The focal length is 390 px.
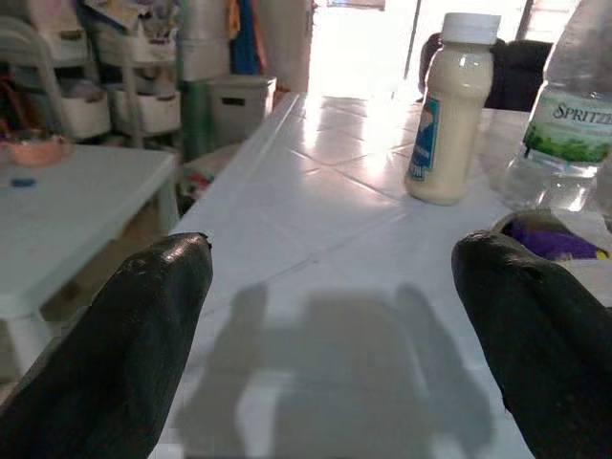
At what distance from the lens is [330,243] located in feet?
0.862

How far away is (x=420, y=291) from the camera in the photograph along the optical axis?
0.221m

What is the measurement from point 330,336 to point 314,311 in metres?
0.019

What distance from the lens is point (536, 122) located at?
30.7 centimetres

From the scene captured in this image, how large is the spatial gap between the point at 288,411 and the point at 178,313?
8.7 cm

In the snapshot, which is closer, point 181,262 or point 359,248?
point 181,262

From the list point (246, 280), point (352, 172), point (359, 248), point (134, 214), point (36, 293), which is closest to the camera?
point (246, 280)

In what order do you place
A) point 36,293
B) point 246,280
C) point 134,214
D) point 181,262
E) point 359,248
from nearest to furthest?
point 181,262, point 246,280, point 359,248, point 36,293, point 134,214

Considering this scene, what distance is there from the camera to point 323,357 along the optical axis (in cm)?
17.2

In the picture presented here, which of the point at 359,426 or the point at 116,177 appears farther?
the point at 116,177

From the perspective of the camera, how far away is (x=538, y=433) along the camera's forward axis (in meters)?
0.069

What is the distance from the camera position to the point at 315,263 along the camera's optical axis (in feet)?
0.785

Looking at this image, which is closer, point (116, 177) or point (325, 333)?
point (325, 333)

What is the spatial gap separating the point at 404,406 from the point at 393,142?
1.303 feet

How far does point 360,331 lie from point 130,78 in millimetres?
1556

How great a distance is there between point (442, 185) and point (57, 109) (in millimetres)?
1450

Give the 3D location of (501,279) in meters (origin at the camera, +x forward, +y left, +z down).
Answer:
(0.078, -0.038, 0.010)

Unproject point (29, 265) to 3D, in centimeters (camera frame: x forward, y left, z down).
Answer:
(64.3, 47.1, 6.1)

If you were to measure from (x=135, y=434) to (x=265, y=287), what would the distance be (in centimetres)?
15.2

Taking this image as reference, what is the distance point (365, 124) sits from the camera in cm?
57.4

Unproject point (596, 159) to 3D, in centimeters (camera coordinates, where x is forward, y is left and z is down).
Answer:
(29.2, -21.4, -5.2)

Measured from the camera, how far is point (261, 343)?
0.176 meters

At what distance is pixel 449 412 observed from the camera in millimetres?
151
